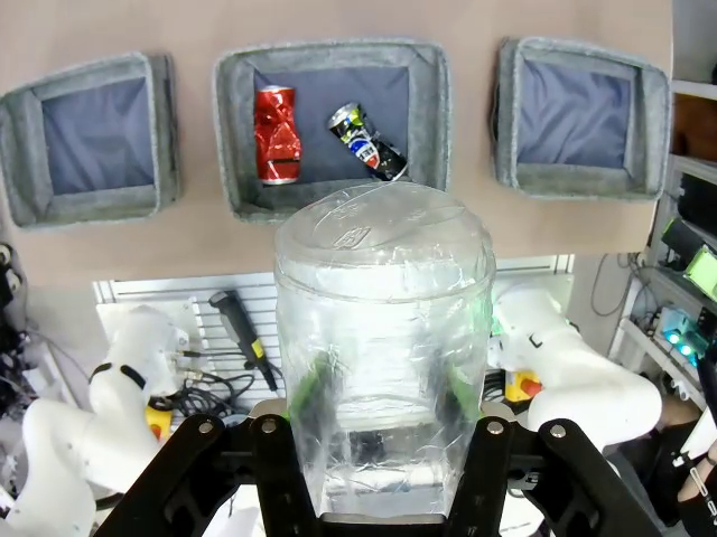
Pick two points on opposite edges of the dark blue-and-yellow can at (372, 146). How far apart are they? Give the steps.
Actual size ~ 11.8 cm
Opposite edges: (337, 110), (400, 176)
Size in the image = sqrt((400 - 337)**2 + (176 - 110)**2) = 91 px
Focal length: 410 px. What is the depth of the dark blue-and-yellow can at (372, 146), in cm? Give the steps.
Depth = focal length * actual size / size in the image = 410 * 11.8 / 91 = 53.2 cm
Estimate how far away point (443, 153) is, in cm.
49.6
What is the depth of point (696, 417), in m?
1.426
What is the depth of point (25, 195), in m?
0.474
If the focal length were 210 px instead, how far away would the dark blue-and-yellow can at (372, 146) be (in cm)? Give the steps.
Depth = focal length * actual size / size in the image = 210 * 11.8 / 91 = 27.2 cm
